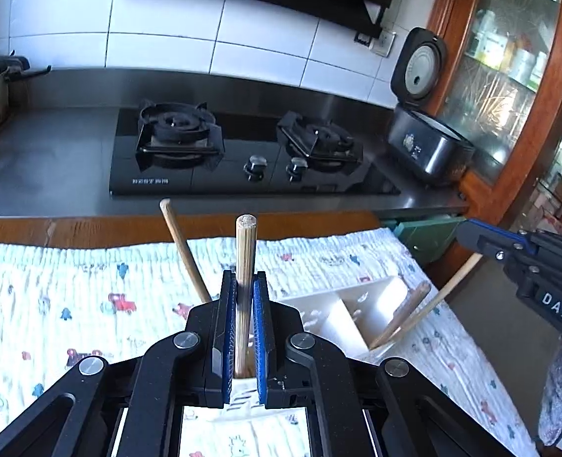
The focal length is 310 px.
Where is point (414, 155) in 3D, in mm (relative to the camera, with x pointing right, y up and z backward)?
(449, 229, -926)

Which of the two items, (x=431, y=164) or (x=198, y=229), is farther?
(x=431, y=164)

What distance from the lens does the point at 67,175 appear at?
48.3cm

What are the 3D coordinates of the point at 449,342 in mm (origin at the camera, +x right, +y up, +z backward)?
(284, -192, -429)

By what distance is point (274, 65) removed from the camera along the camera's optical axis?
2.984ft

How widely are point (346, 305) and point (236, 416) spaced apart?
15.2 cm

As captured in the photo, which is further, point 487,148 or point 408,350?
point 487,148

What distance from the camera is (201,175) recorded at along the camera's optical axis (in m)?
0.618

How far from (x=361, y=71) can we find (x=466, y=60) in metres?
0.469

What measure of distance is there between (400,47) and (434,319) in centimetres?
106.3

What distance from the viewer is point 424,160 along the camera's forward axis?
90.7 centimetres

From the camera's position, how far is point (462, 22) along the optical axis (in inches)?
33.75

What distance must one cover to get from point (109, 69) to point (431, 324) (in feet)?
3.249

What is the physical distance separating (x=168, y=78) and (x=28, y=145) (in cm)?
45.5

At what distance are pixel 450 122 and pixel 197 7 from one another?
105.0 cm

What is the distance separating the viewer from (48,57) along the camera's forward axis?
585 millimetres

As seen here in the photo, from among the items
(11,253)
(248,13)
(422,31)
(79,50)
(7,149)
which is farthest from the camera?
(422,31)

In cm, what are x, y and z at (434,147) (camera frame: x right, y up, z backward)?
(50.2, 24.6, -87.3)

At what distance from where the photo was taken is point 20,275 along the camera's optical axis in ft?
0.952

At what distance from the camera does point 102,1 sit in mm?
555

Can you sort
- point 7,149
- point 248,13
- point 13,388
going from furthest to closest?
1. point 248,13
2. point 7,149
3. point 13,388

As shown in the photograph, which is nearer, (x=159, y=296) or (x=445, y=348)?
(x=159, y=296)

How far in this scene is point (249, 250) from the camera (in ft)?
0.350
